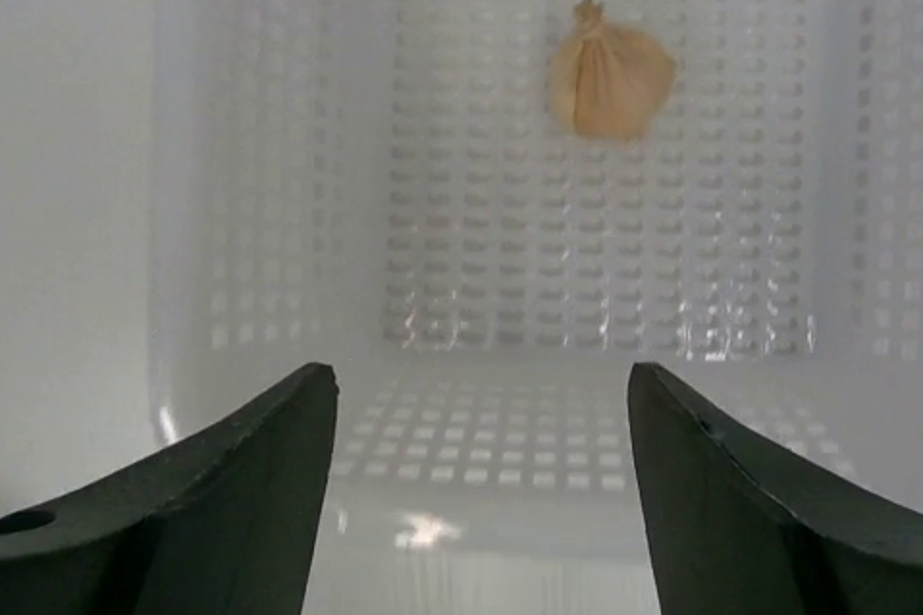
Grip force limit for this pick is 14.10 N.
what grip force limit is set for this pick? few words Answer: 14.10 N
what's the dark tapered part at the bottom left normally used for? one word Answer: Gripping
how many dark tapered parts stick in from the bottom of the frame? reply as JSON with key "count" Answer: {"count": 2}
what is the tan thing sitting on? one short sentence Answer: It is sitting on the bottom of a white plastic basket with rows of holes.
What's the forward offset of the white basket at <500, 471> from the fingertips along the tool axis? A rough figure will do. Use a full sentence. Answer: The white basket at <500, 471> lies ahead of the gripper tips, along the gripper axis, by 23 mm.
